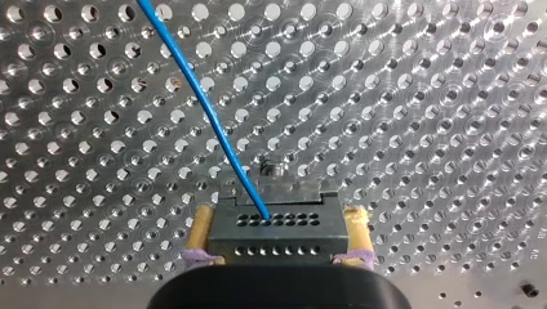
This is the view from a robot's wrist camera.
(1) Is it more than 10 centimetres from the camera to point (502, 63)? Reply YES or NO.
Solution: YES.
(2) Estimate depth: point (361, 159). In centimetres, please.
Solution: 26.0 centimetres.
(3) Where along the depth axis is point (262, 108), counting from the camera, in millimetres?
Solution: 241 millimetres.
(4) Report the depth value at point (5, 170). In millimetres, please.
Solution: 253 millimetres.
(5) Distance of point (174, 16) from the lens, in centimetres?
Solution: 21.4 centimetres.
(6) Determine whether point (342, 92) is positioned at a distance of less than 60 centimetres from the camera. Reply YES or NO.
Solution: YES.
